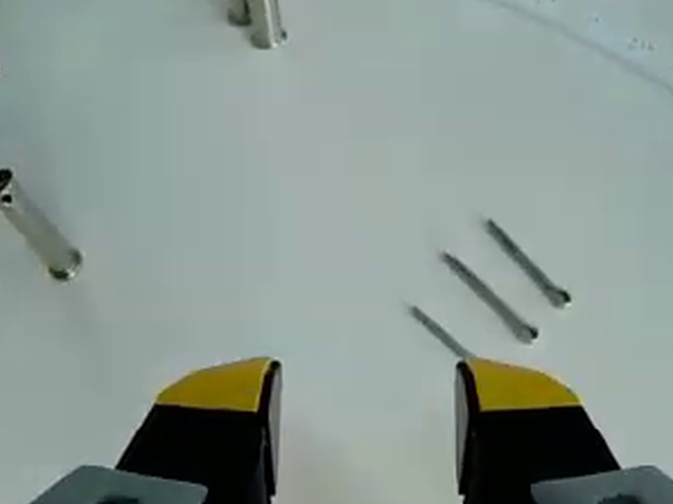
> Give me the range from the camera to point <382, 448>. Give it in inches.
approximately 6.4 inches
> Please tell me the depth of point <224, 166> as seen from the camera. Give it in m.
approximately 0.239 metres
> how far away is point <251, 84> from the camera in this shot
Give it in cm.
approximately 27.6 centimetres
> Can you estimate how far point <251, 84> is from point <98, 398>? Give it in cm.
approximately 19.9 centimetres
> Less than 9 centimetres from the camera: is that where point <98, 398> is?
no
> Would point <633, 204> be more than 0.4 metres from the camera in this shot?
no
